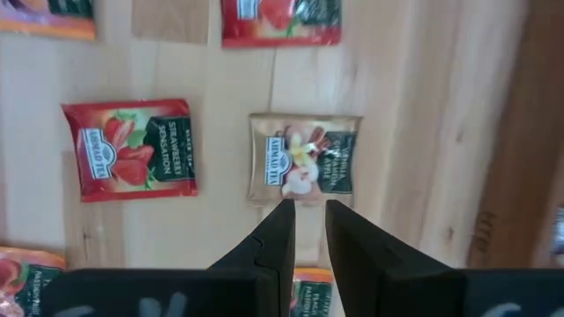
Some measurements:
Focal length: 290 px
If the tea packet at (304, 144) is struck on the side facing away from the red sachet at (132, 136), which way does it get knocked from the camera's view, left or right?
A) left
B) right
A
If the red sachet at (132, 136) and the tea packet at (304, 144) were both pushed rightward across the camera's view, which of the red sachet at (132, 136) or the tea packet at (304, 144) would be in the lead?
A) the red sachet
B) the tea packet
B
